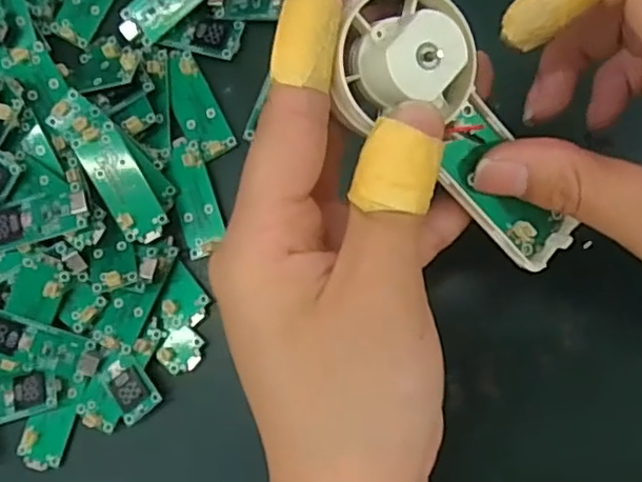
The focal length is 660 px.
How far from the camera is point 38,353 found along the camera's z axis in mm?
267

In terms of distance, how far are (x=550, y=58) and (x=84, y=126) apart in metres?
0.178

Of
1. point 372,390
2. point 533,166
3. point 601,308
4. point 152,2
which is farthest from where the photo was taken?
point 152,2

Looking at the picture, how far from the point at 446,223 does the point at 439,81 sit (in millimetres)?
52

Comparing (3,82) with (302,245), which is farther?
(3,82)

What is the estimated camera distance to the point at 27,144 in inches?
10.55

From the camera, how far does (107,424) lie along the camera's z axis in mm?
271

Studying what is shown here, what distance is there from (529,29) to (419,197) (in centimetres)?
5.4

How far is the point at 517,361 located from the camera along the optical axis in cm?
25.3

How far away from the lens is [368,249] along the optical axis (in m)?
0.158

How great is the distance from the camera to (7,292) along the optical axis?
264 mm

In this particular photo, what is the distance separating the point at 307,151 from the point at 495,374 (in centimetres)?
13.8

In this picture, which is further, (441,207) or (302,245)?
(441,207)

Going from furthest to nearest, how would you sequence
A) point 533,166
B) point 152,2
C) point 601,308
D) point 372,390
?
point 152,2 > point 601,308 > point 533,166 > point 372,390

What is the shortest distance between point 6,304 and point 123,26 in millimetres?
124

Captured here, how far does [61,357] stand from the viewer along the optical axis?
26.9cm

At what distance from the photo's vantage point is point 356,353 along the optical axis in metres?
0.151

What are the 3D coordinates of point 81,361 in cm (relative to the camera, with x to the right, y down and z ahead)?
(-9.8, 4.9, 27.0)

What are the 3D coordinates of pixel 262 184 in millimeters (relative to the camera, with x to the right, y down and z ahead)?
(-14, -14, 158)

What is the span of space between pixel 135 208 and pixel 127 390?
0.243 feet

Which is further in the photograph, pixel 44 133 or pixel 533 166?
pixel 44 133

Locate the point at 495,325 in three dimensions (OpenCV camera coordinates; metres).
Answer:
(0.068, 0.033, 0.256)

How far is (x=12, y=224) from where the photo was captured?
0.860 feet
